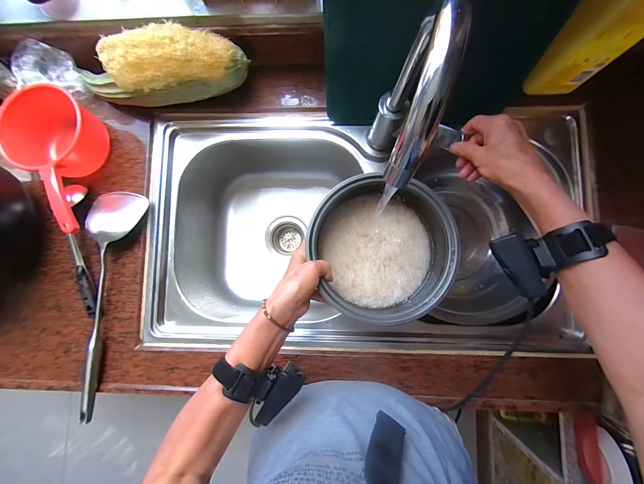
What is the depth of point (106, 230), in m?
0.439
